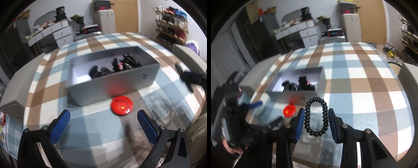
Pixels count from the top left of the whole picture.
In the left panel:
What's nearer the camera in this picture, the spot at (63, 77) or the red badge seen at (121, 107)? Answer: the red badge seen at (121, 107)
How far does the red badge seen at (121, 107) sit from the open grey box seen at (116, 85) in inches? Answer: about 1.6 in
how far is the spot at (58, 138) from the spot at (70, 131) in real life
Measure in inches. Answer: about 2.7 in
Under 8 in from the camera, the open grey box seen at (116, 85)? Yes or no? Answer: yes
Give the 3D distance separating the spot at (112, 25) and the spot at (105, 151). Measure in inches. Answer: about 64.1 in
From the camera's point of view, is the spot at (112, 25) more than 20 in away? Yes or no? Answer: yes
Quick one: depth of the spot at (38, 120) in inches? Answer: about 5.6 in
